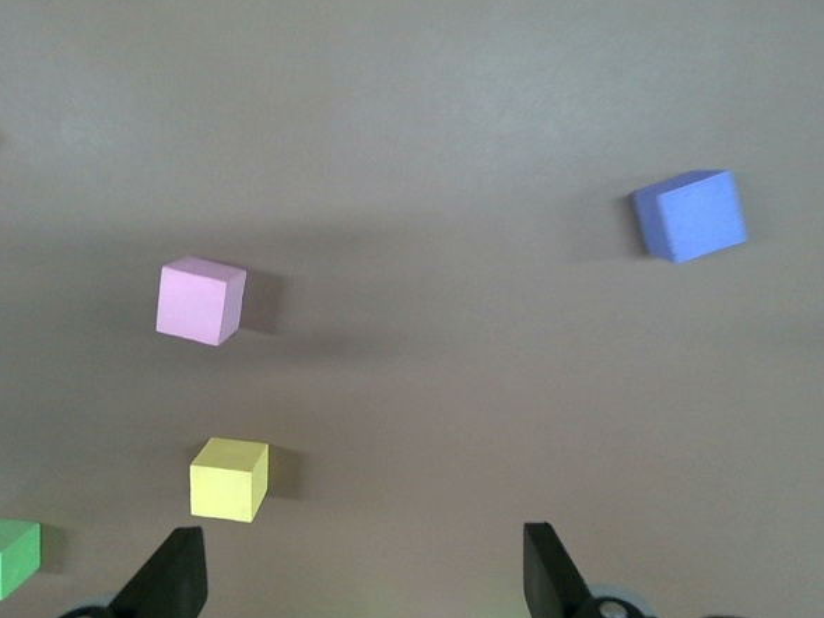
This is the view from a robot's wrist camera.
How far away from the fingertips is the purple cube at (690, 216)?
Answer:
40.3 cm.
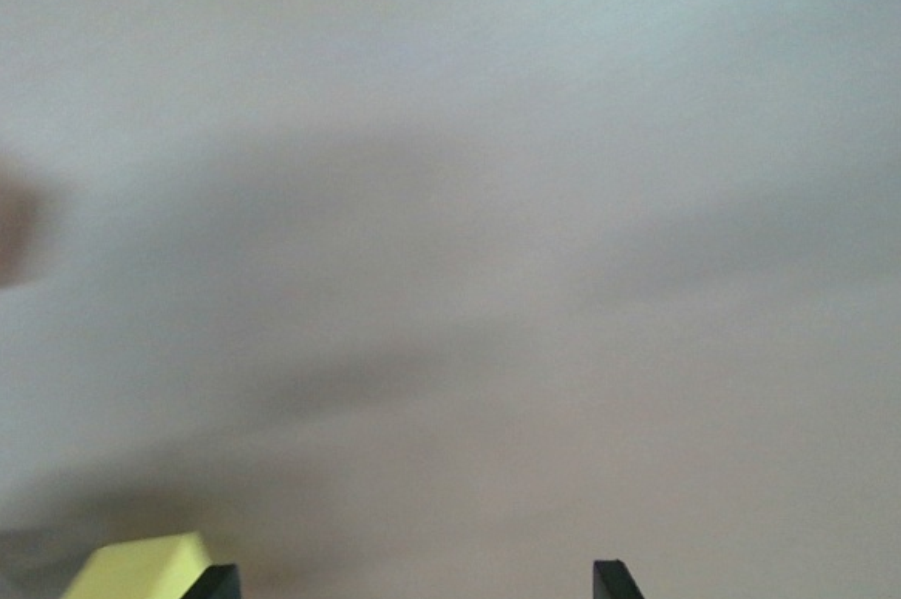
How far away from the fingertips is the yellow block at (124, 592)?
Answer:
29.1 cm.
